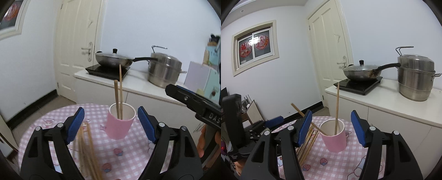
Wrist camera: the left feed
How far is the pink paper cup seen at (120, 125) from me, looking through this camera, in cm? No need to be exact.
I'd estimate 21 cm.

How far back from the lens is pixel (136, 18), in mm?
Depth: 679 mm.

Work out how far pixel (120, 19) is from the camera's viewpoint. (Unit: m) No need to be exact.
Looks like 0.73 m.

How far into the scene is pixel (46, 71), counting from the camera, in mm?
I'd estimate 1227 mm.

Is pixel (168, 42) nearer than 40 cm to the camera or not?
no

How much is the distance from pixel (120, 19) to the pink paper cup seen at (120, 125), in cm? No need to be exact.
The distance is about 99 cm.

